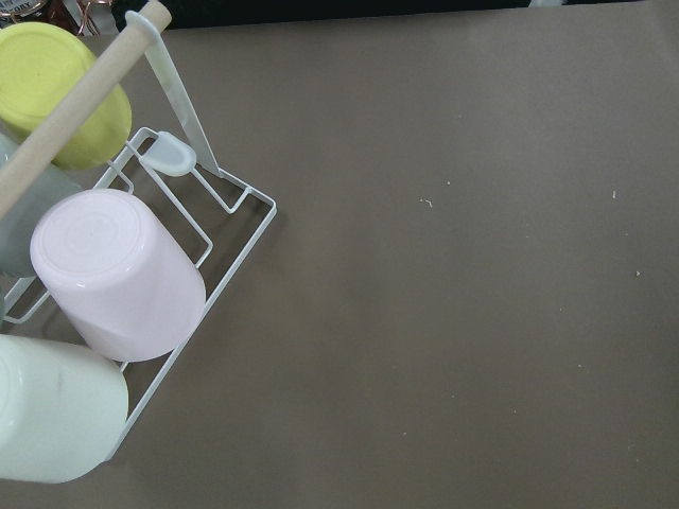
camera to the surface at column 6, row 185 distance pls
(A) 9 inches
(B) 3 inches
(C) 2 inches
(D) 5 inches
A
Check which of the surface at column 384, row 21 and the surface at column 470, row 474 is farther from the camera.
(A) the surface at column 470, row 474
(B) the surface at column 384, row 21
B
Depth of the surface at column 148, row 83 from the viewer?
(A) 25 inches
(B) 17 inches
B
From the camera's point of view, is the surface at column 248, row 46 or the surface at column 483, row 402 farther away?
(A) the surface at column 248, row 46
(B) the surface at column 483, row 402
A
